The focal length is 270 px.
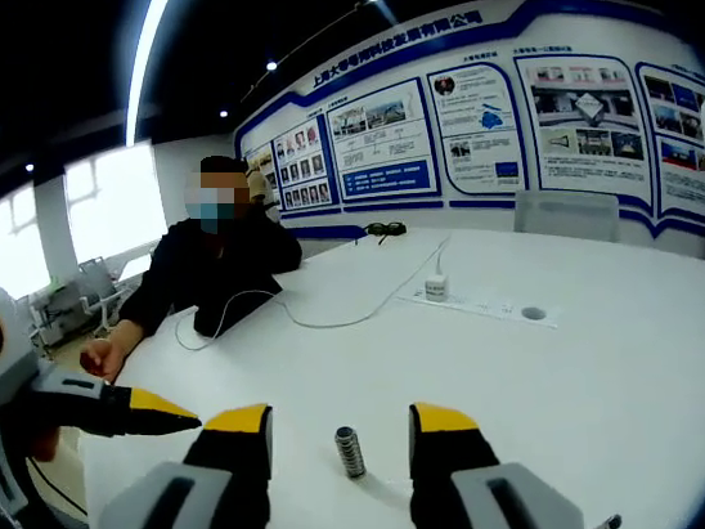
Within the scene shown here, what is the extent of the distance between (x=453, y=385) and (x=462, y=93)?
2.19 meters

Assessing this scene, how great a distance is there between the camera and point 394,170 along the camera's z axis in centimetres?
239.2

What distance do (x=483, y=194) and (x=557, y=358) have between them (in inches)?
76.87

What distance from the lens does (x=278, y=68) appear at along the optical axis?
2.76 metres

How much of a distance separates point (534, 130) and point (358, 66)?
1762mm

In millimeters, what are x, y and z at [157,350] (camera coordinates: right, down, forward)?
(-377, 162, 406)

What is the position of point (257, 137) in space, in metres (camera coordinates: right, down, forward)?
(-1.430, -1.985, 3.670)

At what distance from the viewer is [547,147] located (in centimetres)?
141.0

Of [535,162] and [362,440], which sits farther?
[535,162]

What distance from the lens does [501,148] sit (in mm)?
1664

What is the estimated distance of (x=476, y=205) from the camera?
197.5 cm

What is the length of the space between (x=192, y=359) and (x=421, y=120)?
91.26 inches

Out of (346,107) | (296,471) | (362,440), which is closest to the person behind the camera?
(296,471)

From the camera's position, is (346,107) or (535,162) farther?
(346,107)

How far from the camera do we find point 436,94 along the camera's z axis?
6.010 feet

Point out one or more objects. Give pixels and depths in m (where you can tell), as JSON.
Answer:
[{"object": "upright spring", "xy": [349, 451], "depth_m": 0.154}, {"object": "seated person", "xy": [215, 264]}]

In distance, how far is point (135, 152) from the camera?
3.05 meters

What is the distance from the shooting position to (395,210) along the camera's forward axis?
254.0 centimetres
